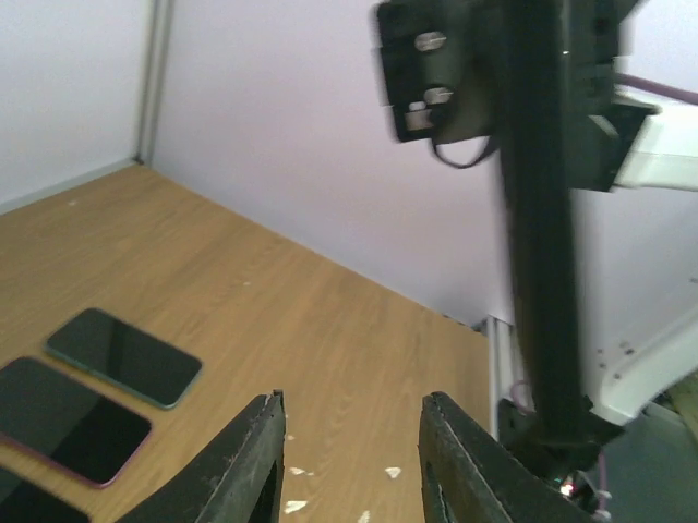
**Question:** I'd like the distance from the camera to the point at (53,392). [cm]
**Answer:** ~38.8 centimetres

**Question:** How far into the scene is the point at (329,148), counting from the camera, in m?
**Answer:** ~0.734 metres

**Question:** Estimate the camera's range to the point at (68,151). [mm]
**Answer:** ~651 millimetres

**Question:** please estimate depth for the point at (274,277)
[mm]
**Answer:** ~660 millimetres

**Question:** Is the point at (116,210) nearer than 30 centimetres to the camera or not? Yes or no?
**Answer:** no

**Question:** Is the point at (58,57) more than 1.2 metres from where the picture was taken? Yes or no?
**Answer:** no

